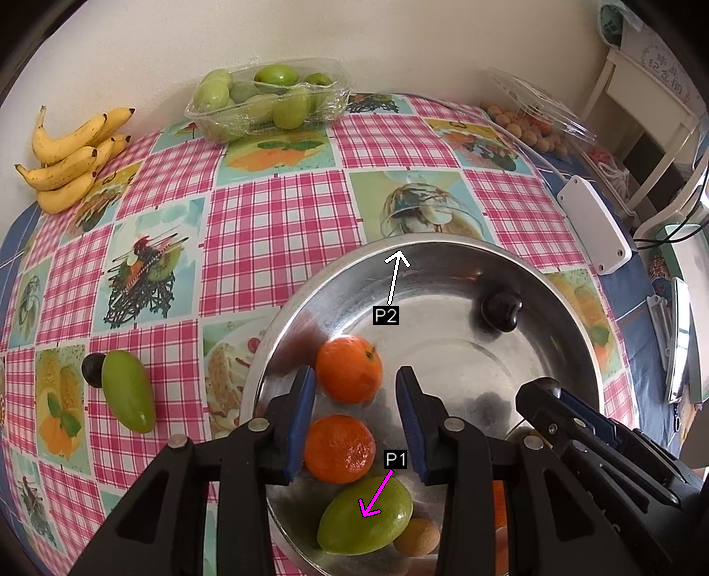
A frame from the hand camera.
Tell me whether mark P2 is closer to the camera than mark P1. No.
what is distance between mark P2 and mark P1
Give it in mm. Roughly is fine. ~145 mm.
